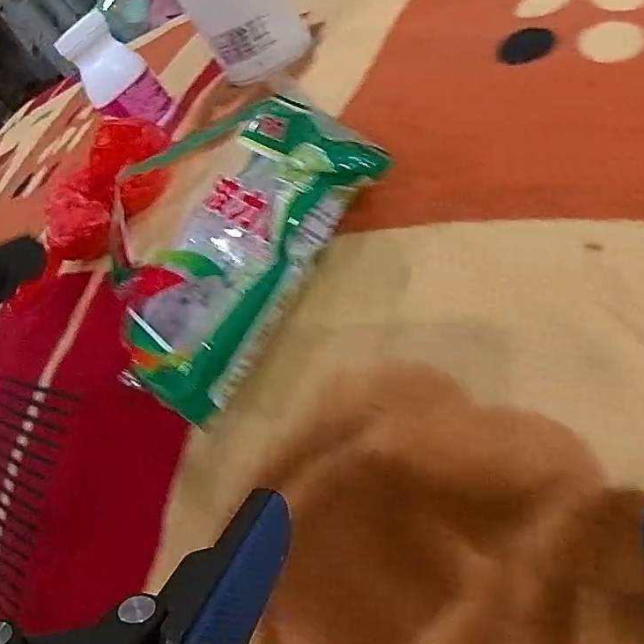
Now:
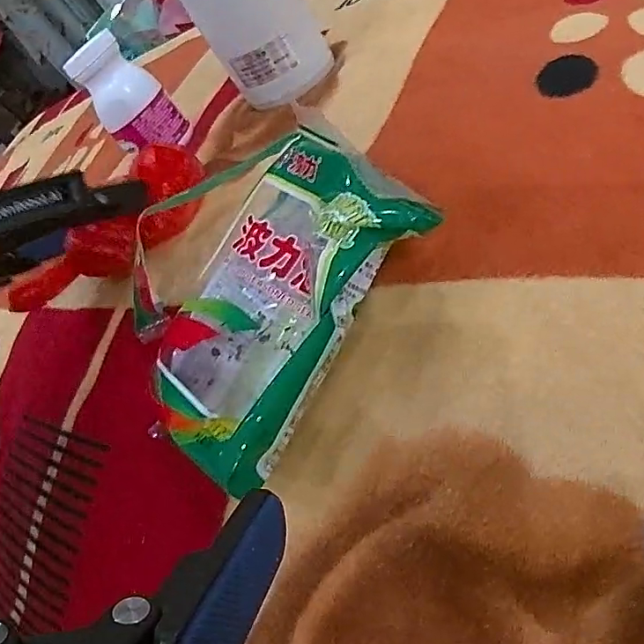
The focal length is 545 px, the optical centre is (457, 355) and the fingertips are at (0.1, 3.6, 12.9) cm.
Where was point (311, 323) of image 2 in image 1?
[269, 264]
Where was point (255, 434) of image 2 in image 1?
[208, 362]
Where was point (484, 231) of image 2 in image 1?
[438, 182]
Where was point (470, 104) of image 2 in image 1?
[435, 73]
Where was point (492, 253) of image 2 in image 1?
[444, 201]
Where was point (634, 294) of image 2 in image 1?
[577, 236]
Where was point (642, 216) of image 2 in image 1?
[588, 166]
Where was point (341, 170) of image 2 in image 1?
[305, 127]
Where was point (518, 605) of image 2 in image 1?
[457, 530]
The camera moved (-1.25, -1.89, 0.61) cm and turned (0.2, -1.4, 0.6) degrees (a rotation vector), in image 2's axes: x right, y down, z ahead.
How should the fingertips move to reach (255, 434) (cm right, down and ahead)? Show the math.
Same point in image 1: (208, 362)
Lens distortion: large, but it mostly cancels out here
Corrected for the turn = (208, 362) rotated by (-0.2, 1.4, -0.6) degrees = (224, 366)
Shift in y = 366 - 434 = -68 px
Pixels from centre = 366 - 355 = 11 px
Depth = (focal length * move down - pixels from centre * move ahead) / shift = (545 * (-1.89) - 11 * 0.61) / (-68) = (-1030.05 - 6.71) / (-68) = -1036.76 / (-68) = 15.2 cm
Right of the camera ≈ -6.0 cm
Down from the camera ≈ 2.4 cm
From the fingertips = (right, down, depth) - fingertips = (-6.0, 2.4, 15.2) - (0.1, 3.6, 12.9) = (-6.1, -1.2, 2.3) cm
If I closed now, would that point be between the fingertips? no
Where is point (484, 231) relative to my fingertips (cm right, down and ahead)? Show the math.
Same point in image 1: (438, 182)
Lens distortion: small
Corrected for the turn = (438, 182) rotated by (-0.2, 1.4, -0.6) degrees = (450, 184)
Shift in y = 184 - 231 = -47 px
Pixels from centre = 184 - 355 = -171 px
Depth = (focal length * move down - pixels from centre * move ahead) / shift = (545 * (-1.89) - (-171) * 0.61) / (-47) = (-1030.05 - (-104.31)) / (-47) = -925.74 / (-47) = 19.7 cm
Right of the camera = (x - centre x) * depth / focal length = (484 - 457) * 19.7 / 545 = 1.0 cm
Down from the camera = (y - centre y) * depth / focal length = (231 - 355) * 19.7 / 545 = -4.5 cm
From the fingertips = (right, down, depth) - fingertips = (1.0, -4.5, 19.7) - (0.1, 3.6, 12.9) = (0.9, -8.1, 6.8) cm
If I closed now, would that point be between the fingertips? no
